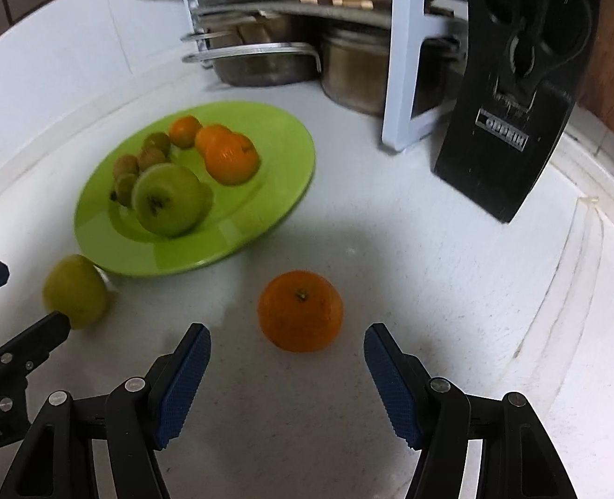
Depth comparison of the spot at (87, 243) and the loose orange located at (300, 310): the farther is the spot at (87, 243).
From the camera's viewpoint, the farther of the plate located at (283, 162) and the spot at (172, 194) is the plate located at (283, 162).
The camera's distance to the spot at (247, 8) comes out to 9.2 inches.
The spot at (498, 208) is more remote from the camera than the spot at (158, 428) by 5.3 inches.
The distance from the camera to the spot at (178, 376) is 3.0 inches.
